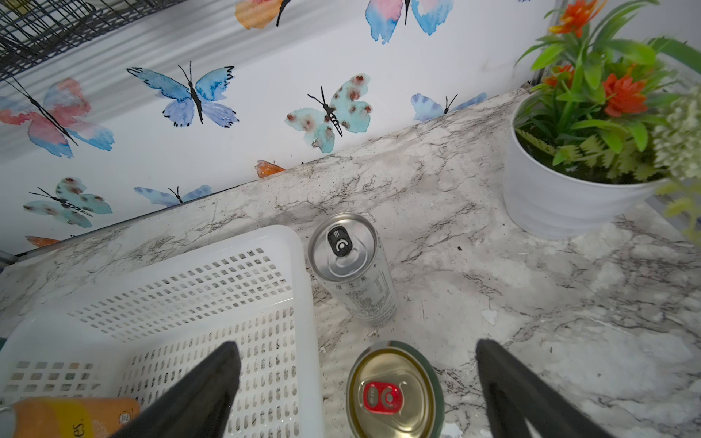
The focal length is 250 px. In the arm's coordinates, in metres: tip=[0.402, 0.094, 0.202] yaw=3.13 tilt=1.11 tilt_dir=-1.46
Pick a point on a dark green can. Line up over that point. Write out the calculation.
Dark green can: pixel (391, 394)
Where the gripper would land: (383, 379)
Offset right in the image ~ 0.004 m
Offset up in the image ~ -0.008 m
Image right, in the arm's axes = (cos(yaw), sin(yaw)) = (cos(3.13), sin(3.13)) = (-1.000, 0.012)
Image up, in the arm's axes = (-sin(yaw), cos(yaw)) = (-0.012, -1.000)
Move = offset right * image right + offset up * image up = 0.004 * (-1.000, 0.012) + (-0.008) * (-0.012, -1.000) = (-0.004, 0.008) m
Goal = tip + move = (0.402, 0.094) + (-0.004, 0.008) = (0.398, 0.102) m
Distance to move = sqrt((-0.004)**2 + 0.008**2) = 0.009 m
Already lined up (within 0.02 m)? 0.009 < 0.02, so yes
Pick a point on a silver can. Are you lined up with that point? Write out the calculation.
Silver can: pixel (349, 261)
Where the gripper would land: (383, 379)
Offset right in the image ~ -0.016 m
Offset up in the image ~ 0.064 m
Image right, in the arm's axes = (cos(yaw), sin(yaw)) = (cos(3.13), sin(3.13)) = (-1.000, 0.012)
Image up, in the arm's axes = (-sin(yaw), cos(yaw)) = (-0.012, -1.000)
Move = offset right * image right + offset up * image up = -0.016 * (-1.000, 0.012) + 0.064 * (-0.012, -1.000) = (0.015, -0.064) m
Goal = tip + move = (0.402, 0.094) + (0.015, -0.064) = (0.417, 0.030) m
Distance to move = sqrt(0.015**2 + (-0.064)**2) = 0.066 m
Lined up (within 0.02 m)? 0.066 >= 0.02, so no
